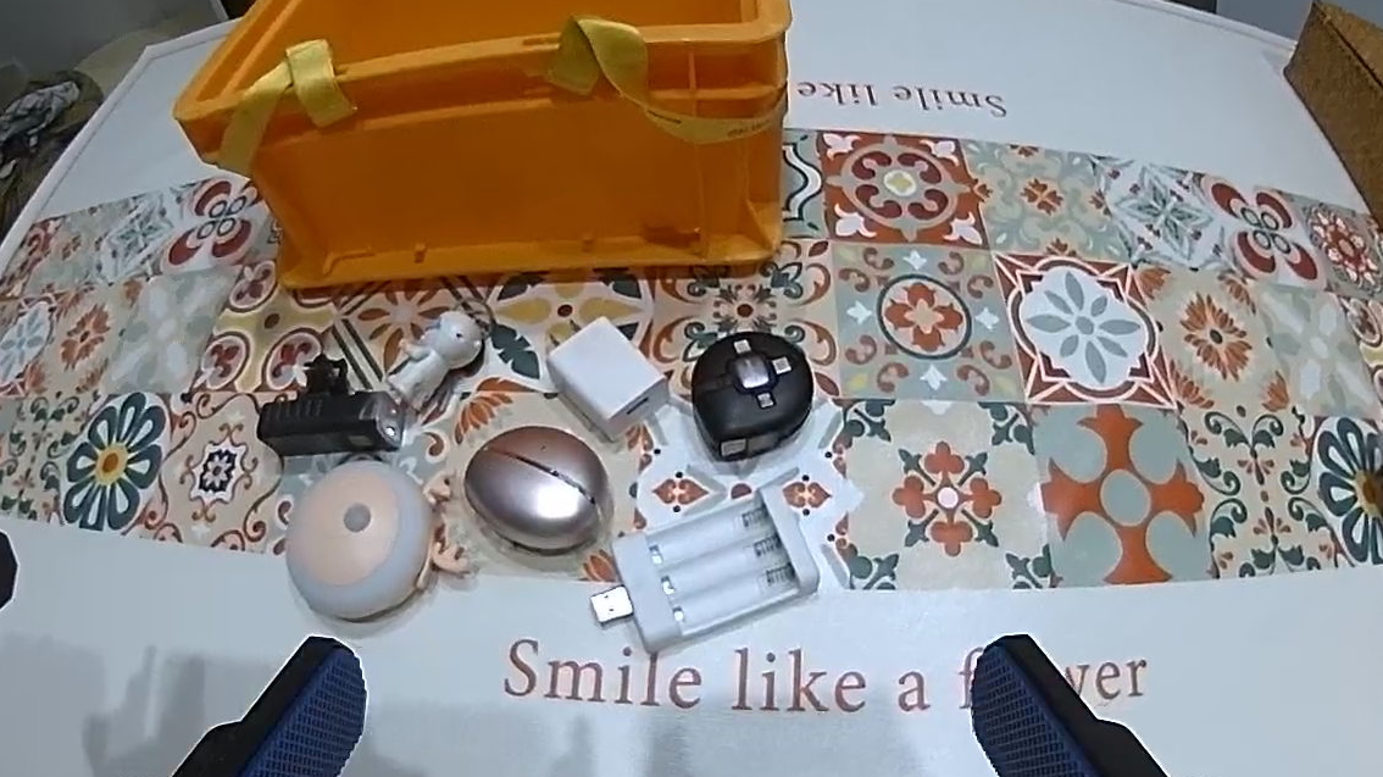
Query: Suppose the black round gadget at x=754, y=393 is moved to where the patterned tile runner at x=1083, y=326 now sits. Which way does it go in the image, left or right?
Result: right
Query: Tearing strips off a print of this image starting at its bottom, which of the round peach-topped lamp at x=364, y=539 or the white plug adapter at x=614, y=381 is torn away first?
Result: the round peach-topped lamp
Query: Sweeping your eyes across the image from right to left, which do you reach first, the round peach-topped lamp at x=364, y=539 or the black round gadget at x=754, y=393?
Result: the black round gadget
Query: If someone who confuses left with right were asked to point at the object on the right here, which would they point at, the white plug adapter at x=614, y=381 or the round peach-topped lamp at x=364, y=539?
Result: the round peach-topped lamp
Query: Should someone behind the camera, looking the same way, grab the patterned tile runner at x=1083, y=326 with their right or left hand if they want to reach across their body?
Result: left
